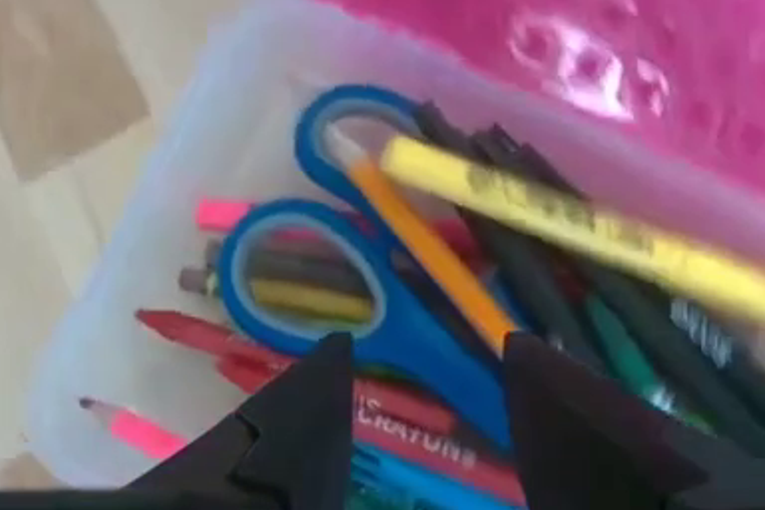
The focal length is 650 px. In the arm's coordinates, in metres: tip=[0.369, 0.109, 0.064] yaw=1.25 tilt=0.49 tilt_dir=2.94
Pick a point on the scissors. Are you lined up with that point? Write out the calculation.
Scissors: pixel (403, 341)
Spot straight below the gripper: (424, 350)
Gap right in the image ≈ -0.005 m
Gap up in the image ≈ 0.002 m
Image right, in the arm's axes = (cos(yaw), sin(yaw)) = (cos(1.25), sin(1.25)) = (0.315, 0.949)
Image up, in the arm's axes = (-sin(yaw), cos(yaw)) = (-0.949, 0.315)
Move = gap right × image right + gap up × image up = -0.005 × (0.315, 0.949) + 0.002 × (-0.949, 0.315) = (-0.003, -0.004) m
New position = tip + move = (0.369, 0.109) + (-0.003, -0.004) = (0.366, 0.105) m
Distance to move = √((-0.003)² + (-0.004)²) = 0.005 m
Lined up (within 0.02 m)? 0.005 < 0.02, so yes
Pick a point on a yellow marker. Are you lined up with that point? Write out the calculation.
Yellow marker: pixel (688, 265)
Spot straight below the gripper: (424, 350)
Gap right in the image ≈ 0.064 m
Gap up in the image ≈ 0.020 m
Image right, in the arm's axes = (cos(yaw), sin(yaw)) = (cos(1.25), sin(1.25)) = (0.315, 0.949)
Image up, in the arm's axes = (-sin(yaw), cos(yaw)) = (-0.949, 0.315)
Move = gap right × image right + gap up × image up = 0.064 × (0.315, 0.949) + 0.020 × (-0.949, 0.315) = (0.001, 0.067) m
New position = tip + move = (0.369, 0.109) + (0.001, 0.067) = (0.370, 0.176) m
Distance to move = √(0.001² + 0.067²) = 0.067 m
Lined up (within 0.02 m)? 0.067 ≥ 0.02, so no
